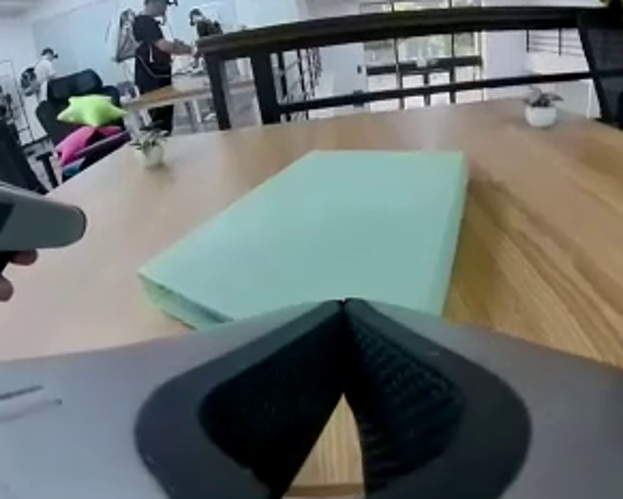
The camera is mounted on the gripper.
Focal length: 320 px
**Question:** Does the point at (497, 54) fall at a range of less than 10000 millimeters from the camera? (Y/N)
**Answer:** Y

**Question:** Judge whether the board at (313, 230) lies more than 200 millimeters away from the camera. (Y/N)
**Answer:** Y

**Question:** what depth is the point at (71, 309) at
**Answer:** 309 millimeters

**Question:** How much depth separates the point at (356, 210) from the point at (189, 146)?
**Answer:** 446 millimeters

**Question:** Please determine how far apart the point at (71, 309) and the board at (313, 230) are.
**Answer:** 261 millimeters

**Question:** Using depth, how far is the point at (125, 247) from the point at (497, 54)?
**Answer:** 8505 millimeters

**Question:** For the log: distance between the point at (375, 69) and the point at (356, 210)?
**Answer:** 7687 millimeters

